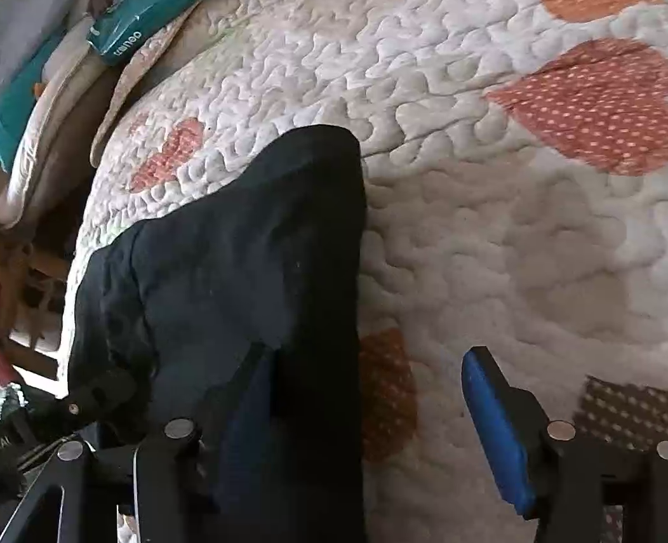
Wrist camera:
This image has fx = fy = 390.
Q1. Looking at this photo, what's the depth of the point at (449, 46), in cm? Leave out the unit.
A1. 19.0

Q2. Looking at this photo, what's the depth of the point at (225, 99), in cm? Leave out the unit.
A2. 29.1

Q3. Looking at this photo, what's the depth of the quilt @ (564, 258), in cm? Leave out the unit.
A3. 13.3

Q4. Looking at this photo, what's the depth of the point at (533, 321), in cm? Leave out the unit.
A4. 13.4

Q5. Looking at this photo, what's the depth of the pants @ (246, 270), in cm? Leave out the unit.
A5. 14.3

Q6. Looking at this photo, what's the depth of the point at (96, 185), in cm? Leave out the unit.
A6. 39.7

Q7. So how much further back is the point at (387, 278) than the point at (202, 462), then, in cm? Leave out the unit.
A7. 10.4

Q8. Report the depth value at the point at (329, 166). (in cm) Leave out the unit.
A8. 15.1

